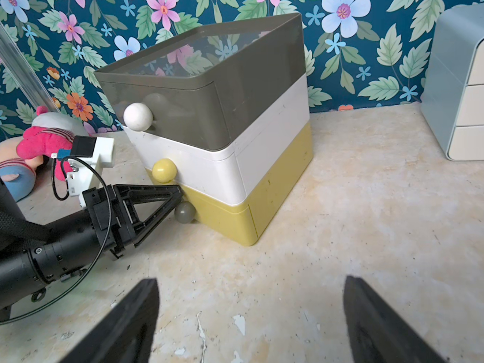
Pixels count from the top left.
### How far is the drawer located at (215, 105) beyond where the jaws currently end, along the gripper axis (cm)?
Still 14.7 cm.

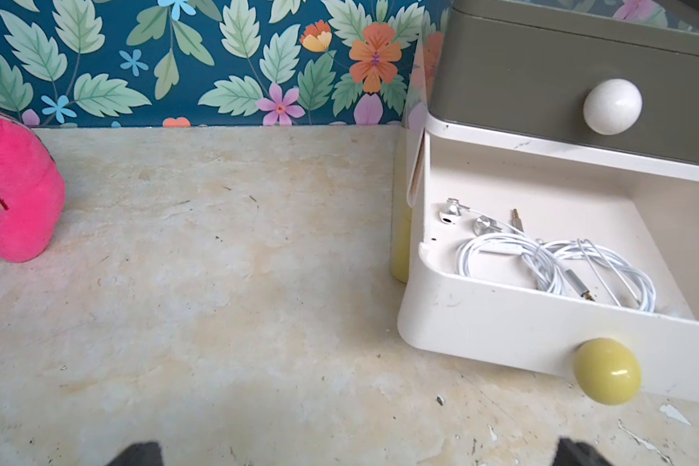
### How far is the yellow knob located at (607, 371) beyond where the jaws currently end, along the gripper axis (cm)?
Still 8.2 cm.

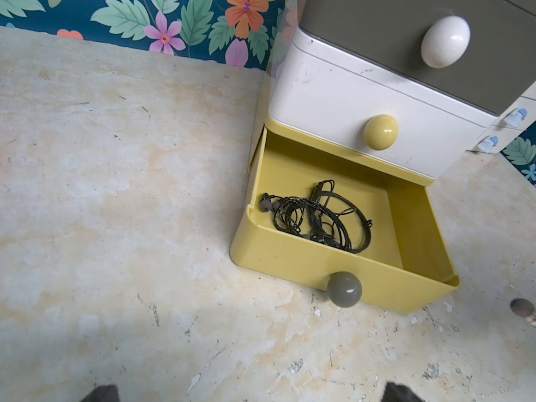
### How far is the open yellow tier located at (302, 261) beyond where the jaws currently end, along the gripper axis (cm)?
Still 14.5 cm.

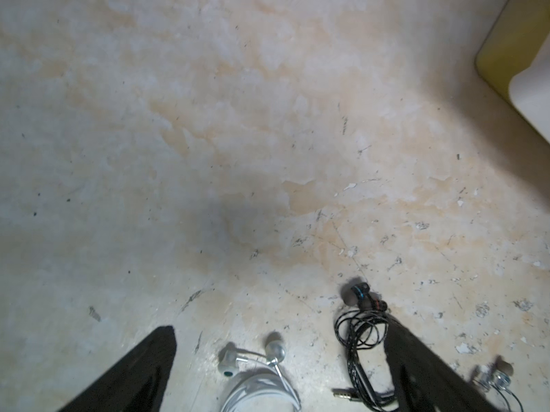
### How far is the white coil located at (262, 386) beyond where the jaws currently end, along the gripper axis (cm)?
Still 3.4 cm.

